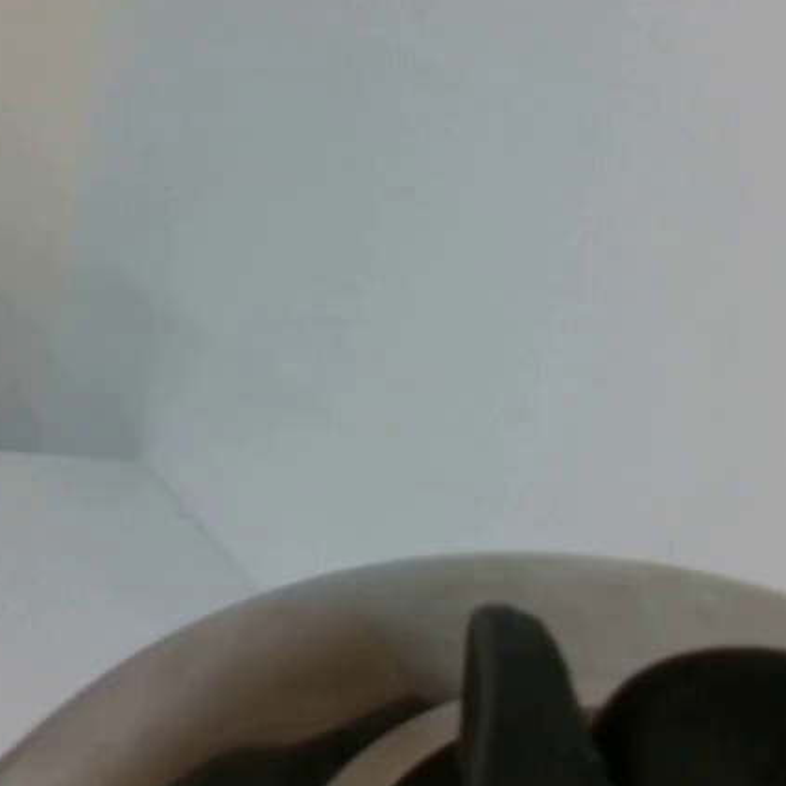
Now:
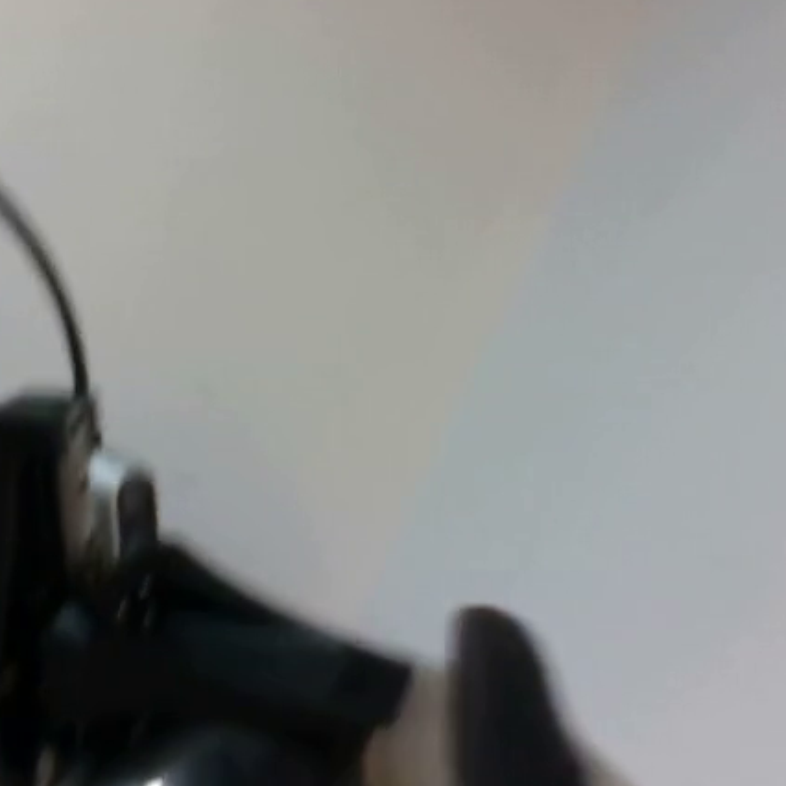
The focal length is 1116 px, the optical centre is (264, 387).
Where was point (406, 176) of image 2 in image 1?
out of view
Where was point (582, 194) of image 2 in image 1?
out of view
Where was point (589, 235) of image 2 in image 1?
out of view
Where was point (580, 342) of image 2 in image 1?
out of view
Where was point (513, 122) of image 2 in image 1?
out of view
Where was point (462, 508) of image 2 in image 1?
[77, 83]
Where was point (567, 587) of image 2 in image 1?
[176, 128]
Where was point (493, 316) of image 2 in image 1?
out of view
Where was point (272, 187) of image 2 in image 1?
out of view
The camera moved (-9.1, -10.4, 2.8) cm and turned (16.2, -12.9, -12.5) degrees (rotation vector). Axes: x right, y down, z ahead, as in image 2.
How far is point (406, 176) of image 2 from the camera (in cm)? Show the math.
Same point in image 1: out of view, so can't triangulate
Depth by eye ~ 120.5 cm
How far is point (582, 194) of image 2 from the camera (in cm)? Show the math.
Same point in image 1: out of view, so can't triangulate
Depth by eye ~ 113.2 cm
